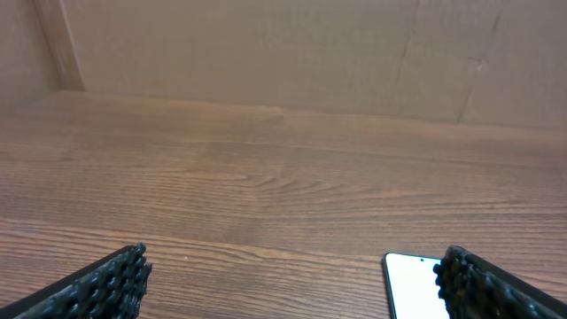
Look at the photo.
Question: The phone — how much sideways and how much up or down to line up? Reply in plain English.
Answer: Lining the jaws up with the phone requires a translation of 0.117 metres to the right and 0.150 metres down.

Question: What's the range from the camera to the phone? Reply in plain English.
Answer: The distance between the lens and the phone is 0.250 metres.

